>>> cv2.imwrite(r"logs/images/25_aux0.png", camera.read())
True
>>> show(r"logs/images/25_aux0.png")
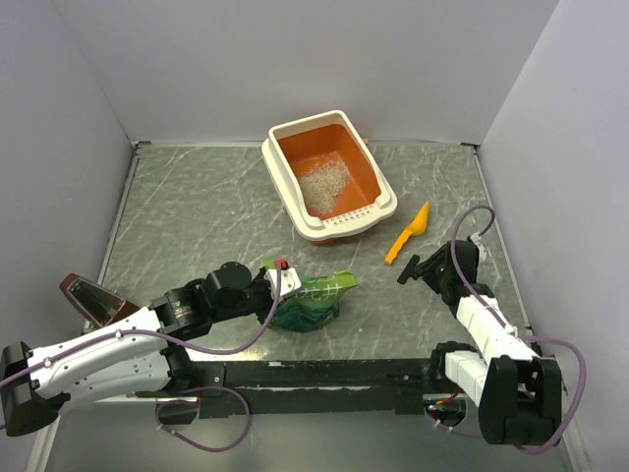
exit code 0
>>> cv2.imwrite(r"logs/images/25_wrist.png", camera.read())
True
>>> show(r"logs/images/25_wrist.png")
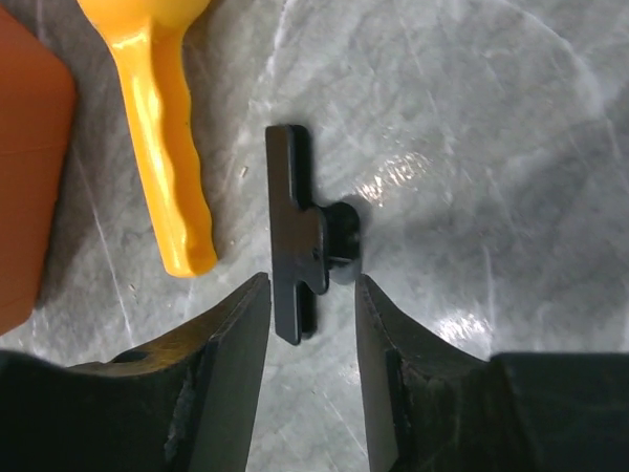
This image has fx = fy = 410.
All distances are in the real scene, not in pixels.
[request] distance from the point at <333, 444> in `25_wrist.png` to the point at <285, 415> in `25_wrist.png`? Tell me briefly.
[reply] Roughly 3.0 cm.
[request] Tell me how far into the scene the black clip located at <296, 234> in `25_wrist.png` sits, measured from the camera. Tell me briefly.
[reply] Around 17.6 cm.
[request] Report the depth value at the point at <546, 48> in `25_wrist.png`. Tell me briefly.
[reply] The camera is 12.7 cm from the point at <546, 48> in `25_wrist.png`.
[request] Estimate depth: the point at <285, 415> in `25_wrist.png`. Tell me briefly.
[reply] The camera is 22.2 cm from the point at <285, 415> in `25_wrist.png`.
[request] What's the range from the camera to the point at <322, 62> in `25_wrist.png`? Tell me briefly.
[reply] It's 16.7 cm away.
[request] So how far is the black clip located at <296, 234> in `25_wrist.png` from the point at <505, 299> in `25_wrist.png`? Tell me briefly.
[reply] Approximately 8.6 cm.
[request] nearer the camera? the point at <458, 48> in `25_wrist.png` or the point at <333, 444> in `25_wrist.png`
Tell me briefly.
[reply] The point at <458, 48> in `25_wrist.png`, it seems.
